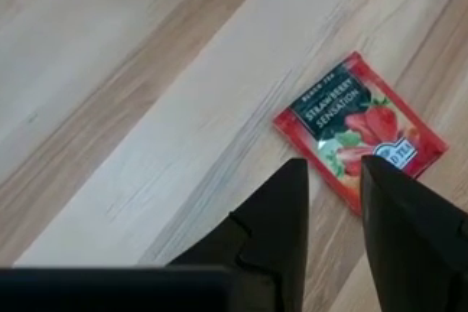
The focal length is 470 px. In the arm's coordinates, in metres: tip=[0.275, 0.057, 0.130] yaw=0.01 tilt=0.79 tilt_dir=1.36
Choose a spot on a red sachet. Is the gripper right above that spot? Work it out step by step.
Red sachet: at (357, 129)
Spot straight below the gripper: (258, 244)
Gap right in the image ~ 0.050 m
Gap up in the image ~ 0.061 m
Image right, in the arm's axes = (cos(yaw), sin(yaw)) = (cos(0.01), sin(0.01)) = (1.000, 0.010)
Image up, in the arm's axes = (-sin(yaw), cos(yaw)) = (-0.010, 1.000)
Move = gap right * image right + gap up * image up = 0.050 * (1.000, 0.010) + 0.061 * (-0.010, 1.000) = (0.049, 0.061) m
Goal = tip + move = (0.275, 0.057) + (0.049, 0.061) = (0.324, 0.118) m
Length of the move = sqrt(0.049**2 + 0.061**2) = 0.078 m
Lined up (within 0.02 m)? 0.078 >= 0.02, so no
